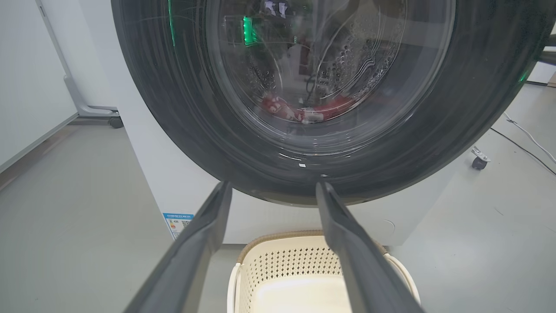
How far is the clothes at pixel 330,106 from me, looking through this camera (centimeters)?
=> About 37.6 centimeters
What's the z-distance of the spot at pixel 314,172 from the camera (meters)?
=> About 0.331 meters
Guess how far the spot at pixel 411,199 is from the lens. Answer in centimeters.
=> About 41.0 centimeters
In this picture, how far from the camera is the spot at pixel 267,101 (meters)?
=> About 0.374 meters
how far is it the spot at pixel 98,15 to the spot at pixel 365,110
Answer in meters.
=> About 0.372 meters
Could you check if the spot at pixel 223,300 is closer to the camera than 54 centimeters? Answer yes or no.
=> Yes
